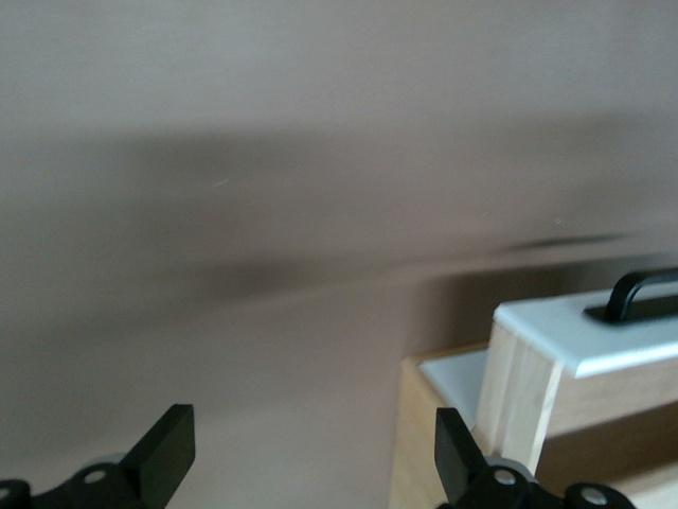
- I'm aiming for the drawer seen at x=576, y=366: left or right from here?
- To line up with the drawer seen at x=576, y=366, the gripper must shift right.
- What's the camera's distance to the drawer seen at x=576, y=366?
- Looking through the camera, the drawer seen at x=576, y=366 is about 10.1 inches away.
